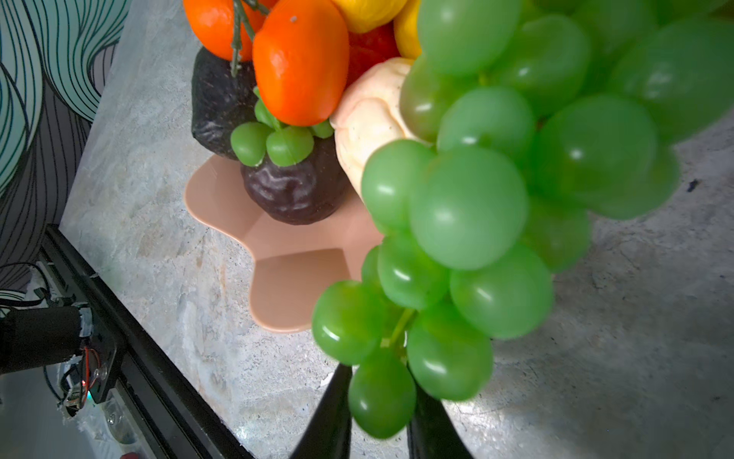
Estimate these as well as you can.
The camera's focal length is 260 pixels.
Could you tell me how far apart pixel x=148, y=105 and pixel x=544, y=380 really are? 52.7 centimetres
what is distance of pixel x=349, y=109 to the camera 11.0 centimetres
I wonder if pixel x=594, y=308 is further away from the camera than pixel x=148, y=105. nope
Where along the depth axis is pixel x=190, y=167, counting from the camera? 29.3 centimetres
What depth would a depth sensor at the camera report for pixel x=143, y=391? 26.8 centimetres
